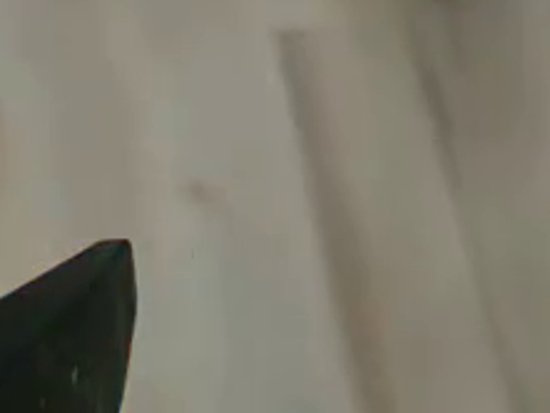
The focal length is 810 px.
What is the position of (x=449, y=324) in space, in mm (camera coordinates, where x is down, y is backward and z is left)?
(35, -240, -52)

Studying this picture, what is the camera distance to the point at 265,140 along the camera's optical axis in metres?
0.25

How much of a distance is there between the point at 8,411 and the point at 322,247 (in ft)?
0.58

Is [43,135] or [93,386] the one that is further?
[43,135]

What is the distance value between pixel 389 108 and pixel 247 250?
6.4 centimetres

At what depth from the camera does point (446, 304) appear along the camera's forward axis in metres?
0.24

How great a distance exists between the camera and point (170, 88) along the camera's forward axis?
0.828ft

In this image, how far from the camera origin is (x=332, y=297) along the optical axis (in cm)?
24.0

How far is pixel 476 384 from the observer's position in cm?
23.7

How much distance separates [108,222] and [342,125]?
0.08 meters

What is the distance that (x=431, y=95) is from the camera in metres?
0.26

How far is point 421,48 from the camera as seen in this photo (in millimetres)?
262

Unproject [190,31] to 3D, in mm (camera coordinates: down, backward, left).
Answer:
(-56, -258, 27)

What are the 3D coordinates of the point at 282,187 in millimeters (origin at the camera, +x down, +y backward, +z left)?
(-6, -247, -3)

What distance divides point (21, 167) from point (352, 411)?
0.393 ft

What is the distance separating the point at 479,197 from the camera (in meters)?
0.25

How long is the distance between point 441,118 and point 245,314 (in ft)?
0.29

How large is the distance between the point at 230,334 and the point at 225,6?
10.4 cm

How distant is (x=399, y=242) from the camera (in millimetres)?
245
